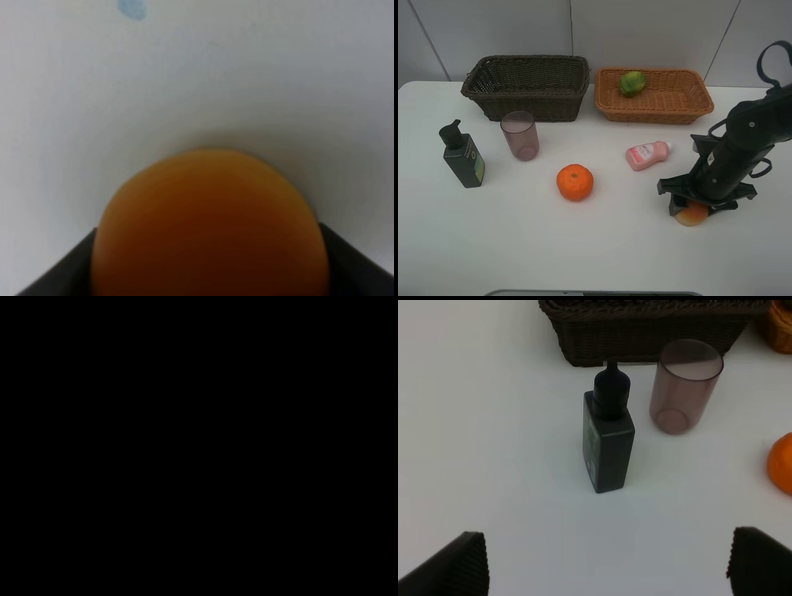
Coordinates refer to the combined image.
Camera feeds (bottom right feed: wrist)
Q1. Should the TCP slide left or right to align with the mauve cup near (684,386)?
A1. right

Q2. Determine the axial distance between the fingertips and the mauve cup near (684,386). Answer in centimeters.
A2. 28

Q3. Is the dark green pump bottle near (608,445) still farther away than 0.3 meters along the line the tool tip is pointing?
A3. nope

